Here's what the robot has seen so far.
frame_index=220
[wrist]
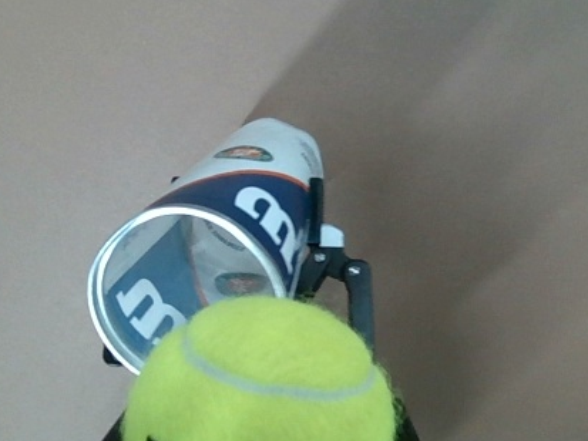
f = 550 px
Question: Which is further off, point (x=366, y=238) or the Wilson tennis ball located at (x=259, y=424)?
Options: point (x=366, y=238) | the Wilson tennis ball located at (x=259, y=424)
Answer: point (x=366, y=238)

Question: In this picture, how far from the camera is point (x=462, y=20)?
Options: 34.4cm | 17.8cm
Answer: 34.4cm

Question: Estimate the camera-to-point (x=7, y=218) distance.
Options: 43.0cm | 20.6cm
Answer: 43.0cm

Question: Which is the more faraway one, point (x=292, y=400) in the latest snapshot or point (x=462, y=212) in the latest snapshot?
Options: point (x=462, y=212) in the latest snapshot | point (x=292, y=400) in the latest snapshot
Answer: point (x=462, y=212) in the latest snapshot

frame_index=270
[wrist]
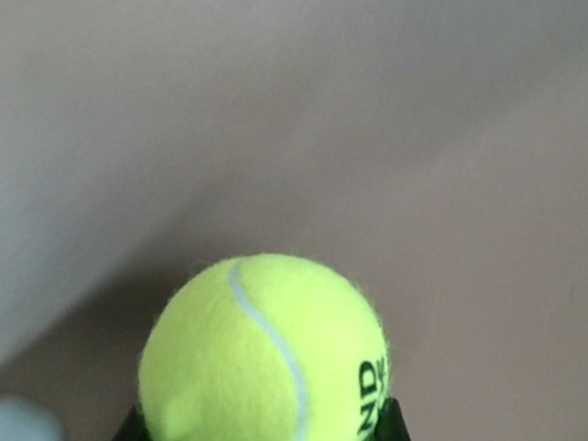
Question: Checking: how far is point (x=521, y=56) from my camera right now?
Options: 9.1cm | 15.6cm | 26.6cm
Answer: 26.6cm

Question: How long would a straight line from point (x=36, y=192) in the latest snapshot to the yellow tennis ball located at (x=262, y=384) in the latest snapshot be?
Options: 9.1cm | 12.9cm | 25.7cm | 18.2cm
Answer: 18.2cm

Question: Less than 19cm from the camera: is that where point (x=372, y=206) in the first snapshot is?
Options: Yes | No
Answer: No

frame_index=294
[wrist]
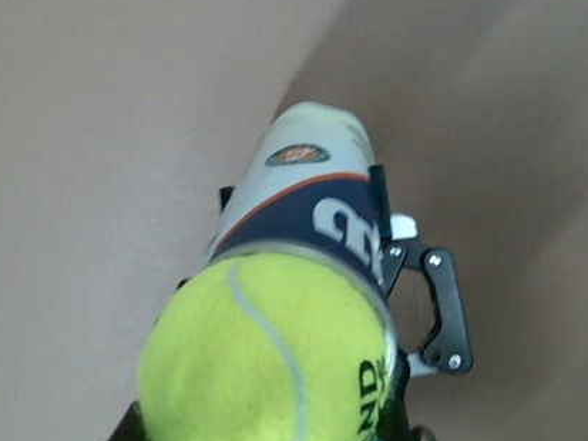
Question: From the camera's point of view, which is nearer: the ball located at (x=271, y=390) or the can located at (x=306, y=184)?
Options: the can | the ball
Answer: the ball

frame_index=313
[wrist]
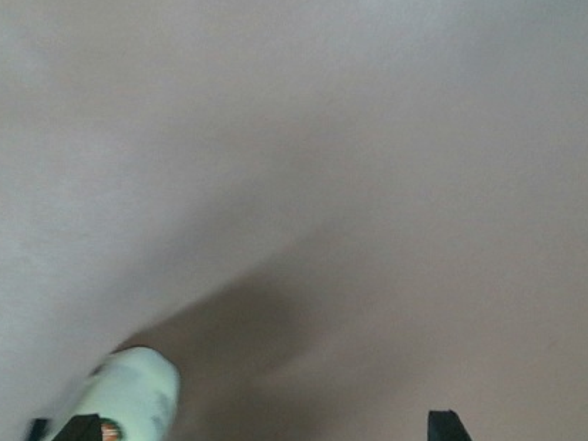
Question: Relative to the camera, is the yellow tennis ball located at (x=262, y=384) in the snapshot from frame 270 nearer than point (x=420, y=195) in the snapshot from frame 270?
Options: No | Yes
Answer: Yes

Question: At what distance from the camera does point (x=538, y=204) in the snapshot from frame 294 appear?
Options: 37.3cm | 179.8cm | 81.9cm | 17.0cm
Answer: 37.3cm

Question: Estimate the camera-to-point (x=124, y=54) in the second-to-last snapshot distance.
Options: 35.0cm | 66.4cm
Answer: 35.0cm

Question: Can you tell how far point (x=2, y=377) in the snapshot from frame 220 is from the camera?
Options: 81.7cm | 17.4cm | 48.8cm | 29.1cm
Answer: 48.8cm

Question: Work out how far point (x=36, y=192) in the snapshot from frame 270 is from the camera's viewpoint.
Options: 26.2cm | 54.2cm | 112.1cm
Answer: 26.2cm

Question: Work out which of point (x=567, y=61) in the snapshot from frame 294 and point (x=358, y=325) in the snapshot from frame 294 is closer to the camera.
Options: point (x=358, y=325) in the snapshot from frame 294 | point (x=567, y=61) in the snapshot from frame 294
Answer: point (x=358, y=325) in the snapshot from frame 294

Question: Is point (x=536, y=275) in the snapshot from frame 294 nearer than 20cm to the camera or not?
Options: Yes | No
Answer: No

